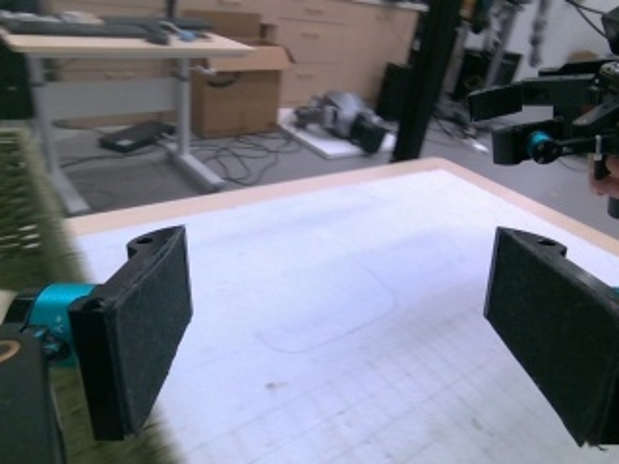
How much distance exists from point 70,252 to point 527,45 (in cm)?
417.1

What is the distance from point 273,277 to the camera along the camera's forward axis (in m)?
0.41

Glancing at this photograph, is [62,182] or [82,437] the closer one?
[82,437]

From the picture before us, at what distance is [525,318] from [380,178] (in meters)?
0.58

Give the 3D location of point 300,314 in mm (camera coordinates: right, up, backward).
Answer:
(-8, -72, -366)

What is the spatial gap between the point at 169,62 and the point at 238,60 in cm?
39.9

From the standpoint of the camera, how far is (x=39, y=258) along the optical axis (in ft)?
1.20

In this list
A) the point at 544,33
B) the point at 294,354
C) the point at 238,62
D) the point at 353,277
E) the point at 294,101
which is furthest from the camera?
the point at 544,33

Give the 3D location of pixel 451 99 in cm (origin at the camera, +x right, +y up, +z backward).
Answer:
(125.2, 117.0, -373.0)

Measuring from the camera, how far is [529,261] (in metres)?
0.09

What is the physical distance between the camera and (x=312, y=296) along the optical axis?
15.31 inches

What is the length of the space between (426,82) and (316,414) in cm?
138.5

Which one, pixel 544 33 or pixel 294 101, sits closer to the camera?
pixel 294 101

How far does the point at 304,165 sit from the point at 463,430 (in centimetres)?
210.1

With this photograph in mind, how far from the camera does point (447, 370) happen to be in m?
0.33

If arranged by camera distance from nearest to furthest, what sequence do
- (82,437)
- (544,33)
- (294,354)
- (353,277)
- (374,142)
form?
(82,437) < (294,354) < (353,277) < (374,142) < (544,33)

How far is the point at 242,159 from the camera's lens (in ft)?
7.49

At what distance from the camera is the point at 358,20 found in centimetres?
303.8

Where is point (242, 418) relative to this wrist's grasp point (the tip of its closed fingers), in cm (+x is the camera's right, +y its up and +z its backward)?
(-5.0, -11.5, -15.9)

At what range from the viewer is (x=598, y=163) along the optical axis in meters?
0.30

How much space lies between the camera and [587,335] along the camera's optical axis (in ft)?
0.23

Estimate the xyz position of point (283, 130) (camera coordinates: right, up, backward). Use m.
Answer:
(-0.170, 0.656, -2.714)

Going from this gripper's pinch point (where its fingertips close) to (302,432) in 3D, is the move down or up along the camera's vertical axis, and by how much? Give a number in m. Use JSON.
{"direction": "down", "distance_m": 0.122}

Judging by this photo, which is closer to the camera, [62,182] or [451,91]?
[62,182]

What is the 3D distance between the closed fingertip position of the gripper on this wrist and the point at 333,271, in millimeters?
315

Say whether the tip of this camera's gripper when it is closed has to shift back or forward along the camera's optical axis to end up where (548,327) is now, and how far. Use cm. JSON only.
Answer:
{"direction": "back", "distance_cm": 3.3}

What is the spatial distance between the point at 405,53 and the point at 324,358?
3.57m
